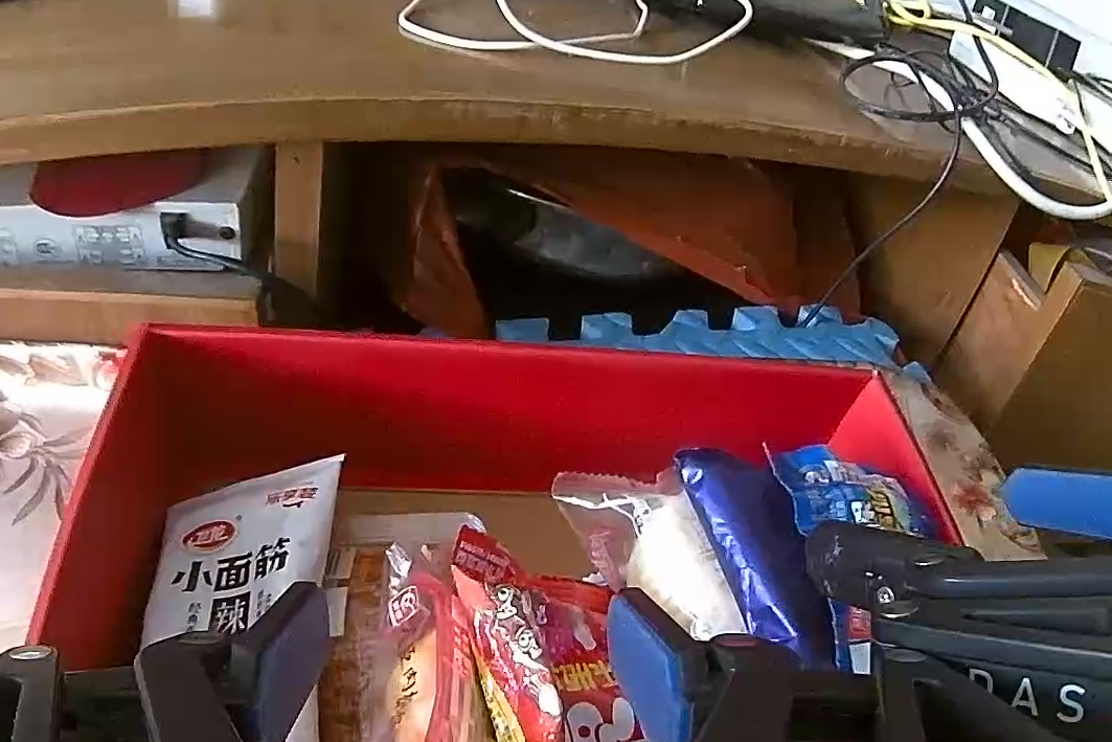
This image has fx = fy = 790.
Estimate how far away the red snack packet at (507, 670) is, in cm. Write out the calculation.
Actual size ≈ 1.8 cm
Edge pixels: (480, 678), (547, 660)
Apparent size = √((547 − 480)² + (678 − 660)²) = 69 px
Distance from the camera = focal length × actual size / apparent size = 790 × 1.8 / 69 = 20.6 cm
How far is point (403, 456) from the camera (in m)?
0.295
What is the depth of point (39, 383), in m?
0.306
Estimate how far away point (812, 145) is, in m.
0.305
